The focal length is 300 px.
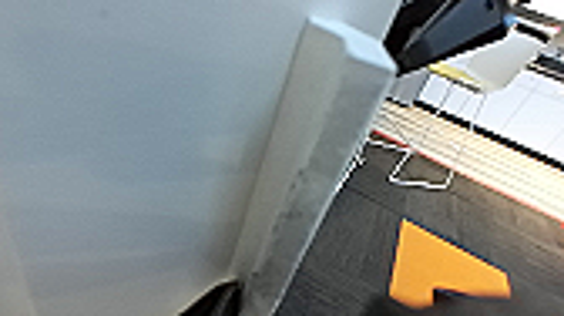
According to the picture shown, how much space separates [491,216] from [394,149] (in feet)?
2.791

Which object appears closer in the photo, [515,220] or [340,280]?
[340,280]

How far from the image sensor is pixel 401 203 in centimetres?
197.4

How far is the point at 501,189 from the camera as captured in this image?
8.212 ft

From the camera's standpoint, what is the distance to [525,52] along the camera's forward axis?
5.449 ft

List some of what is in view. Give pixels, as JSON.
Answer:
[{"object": "white handle", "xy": [323, 142]}]

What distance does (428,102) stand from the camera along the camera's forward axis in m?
3.547

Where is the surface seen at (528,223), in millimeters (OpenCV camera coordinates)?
(1860, 426, 2217)

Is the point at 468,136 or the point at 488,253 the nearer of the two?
the point at 488,253

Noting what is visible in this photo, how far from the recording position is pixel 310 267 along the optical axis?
4.557 ft

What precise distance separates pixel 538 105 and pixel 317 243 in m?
3.017

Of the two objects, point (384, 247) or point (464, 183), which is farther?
point (464, 183)

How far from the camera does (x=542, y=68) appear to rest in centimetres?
290.8

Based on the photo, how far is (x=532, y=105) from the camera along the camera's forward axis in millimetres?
3032

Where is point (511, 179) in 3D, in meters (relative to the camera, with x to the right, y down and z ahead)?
(2.098, 0.123, 2.683)

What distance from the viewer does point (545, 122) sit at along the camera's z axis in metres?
3.017

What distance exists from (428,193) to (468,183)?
0.566 m

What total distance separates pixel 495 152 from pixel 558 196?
0.633 meters
